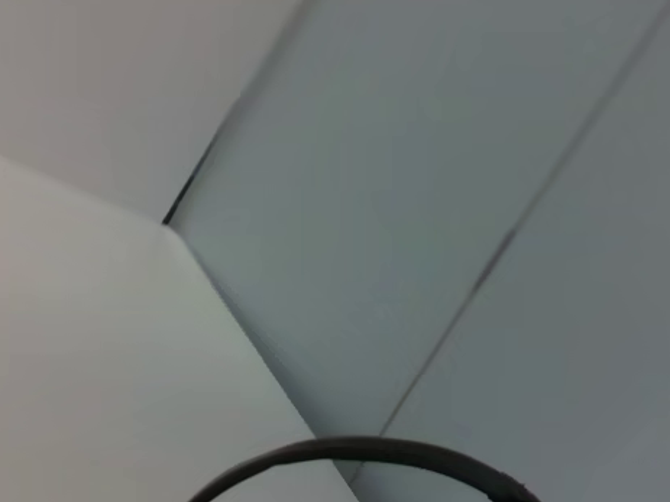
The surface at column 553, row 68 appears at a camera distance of 22.2 inches.
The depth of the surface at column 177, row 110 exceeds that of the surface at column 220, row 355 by 6.2 inches.
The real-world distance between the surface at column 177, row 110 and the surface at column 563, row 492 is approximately 20.0 inches.
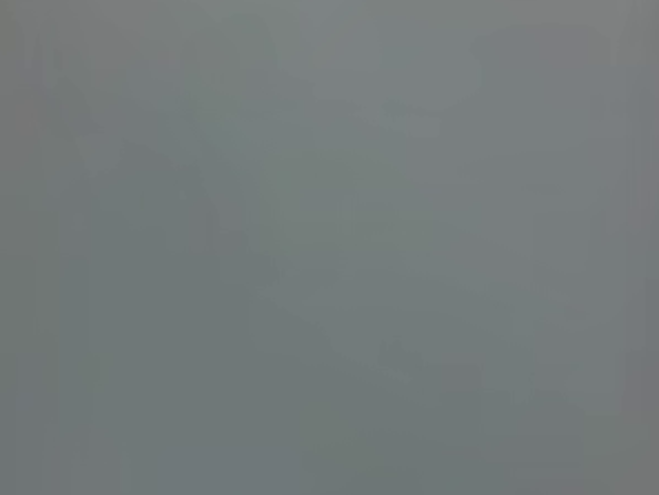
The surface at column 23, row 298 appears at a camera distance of 19.1 inches.
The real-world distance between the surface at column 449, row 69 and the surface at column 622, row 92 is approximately 2.2 inches.
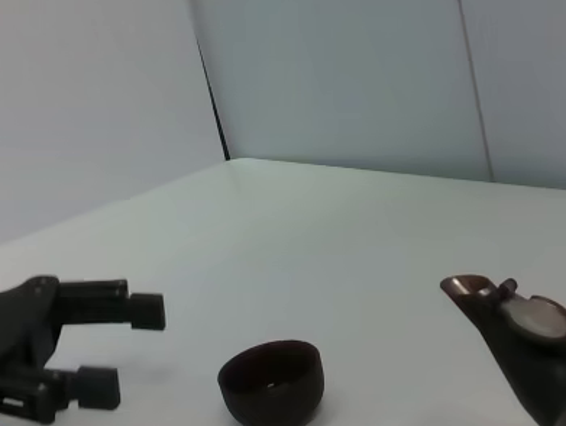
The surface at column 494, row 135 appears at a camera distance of 27.8 inches.
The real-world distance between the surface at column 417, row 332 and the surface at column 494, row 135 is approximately 10.6 inches.
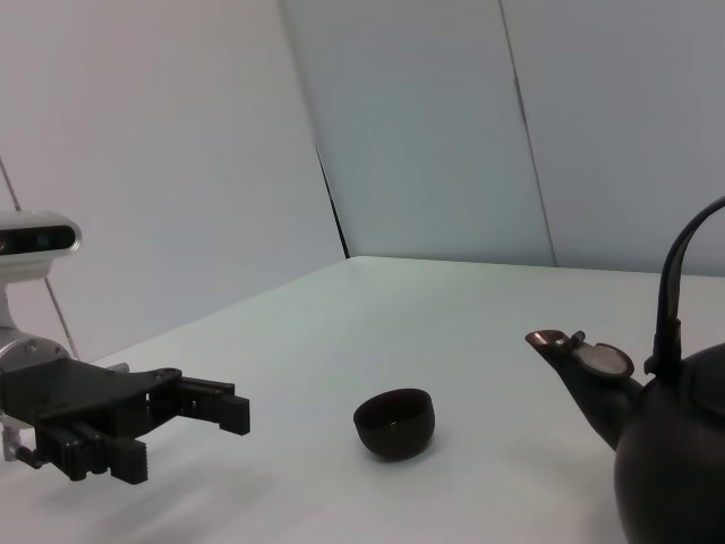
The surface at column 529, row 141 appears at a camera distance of 27.4 inches.
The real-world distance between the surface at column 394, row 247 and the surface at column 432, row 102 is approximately 8.9 inches.
